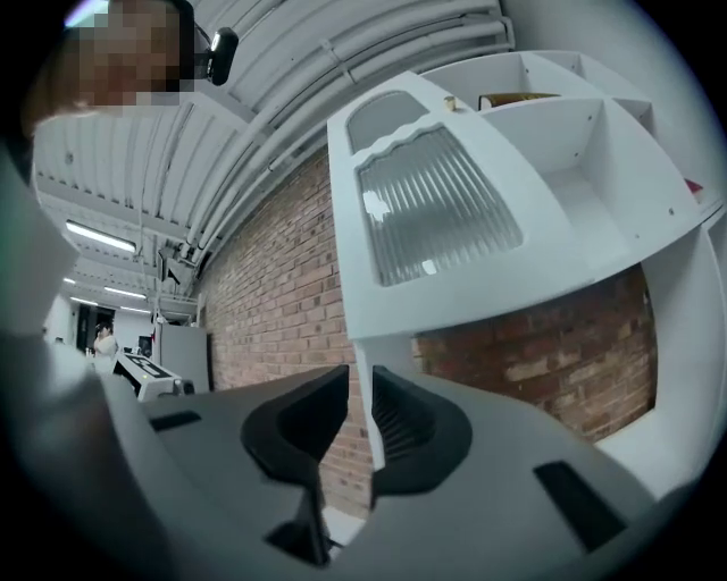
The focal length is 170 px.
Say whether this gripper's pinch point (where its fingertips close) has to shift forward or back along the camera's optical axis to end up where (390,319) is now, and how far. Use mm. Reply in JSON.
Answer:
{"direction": "forward", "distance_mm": 95}

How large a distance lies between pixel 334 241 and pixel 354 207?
1.576 ft

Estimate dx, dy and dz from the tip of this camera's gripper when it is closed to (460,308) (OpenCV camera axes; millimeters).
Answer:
(106, -30, 52)

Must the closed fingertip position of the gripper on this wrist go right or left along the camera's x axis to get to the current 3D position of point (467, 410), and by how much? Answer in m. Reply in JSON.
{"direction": "right", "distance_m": 0.048}

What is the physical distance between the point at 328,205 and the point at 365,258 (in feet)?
2.269

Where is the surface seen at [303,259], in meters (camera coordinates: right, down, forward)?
(-0.291, -0.128, 0.820)

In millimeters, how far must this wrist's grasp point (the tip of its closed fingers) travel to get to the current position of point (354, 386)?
544

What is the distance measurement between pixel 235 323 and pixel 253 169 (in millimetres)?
1193

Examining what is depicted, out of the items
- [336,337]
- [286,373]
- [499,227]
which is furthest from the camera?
[286,373]

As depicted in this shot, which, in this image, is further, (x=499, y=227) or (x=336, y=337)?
(x=336, y=337)

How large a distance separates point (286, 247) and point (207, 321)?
1.848 metres

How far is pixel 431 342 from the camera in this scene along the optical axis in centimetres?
45.9

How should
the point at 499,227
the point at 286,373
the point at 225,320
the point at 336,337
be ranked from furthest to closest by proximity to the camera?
the point at 225,320 → the point at 286,373 → the point at 336,337 → the point at 499,227

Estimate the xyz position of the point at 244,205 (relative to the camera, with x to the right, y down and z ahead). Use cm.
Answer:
(-118.3, -79.7, 143.9)

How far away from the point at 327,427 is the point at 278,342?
0.873 metres

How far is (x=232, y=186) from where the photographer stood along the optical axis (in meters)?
1.105

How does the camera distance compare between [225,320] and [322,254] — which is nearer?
[322,254]

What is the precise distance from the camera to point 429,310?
0.177 metres

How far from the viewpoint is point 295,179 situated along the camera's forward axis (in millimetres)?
1072

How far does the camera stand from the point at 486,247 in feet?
0.555

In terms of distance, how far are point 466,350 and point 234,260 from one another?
6.057 ft

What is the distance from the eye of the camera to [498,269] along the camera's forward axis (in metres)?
0.143

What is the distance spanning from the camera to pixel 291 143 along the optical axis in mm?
961

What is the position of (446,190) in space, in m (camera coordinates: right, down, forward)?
(0.117, -0.132, 0.207)

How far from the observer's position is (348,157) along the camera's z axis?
30.8 cm

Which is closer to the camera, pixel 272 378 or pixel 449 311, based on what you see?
pixel 449 311

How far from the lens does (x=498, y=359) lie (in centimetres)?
35.9
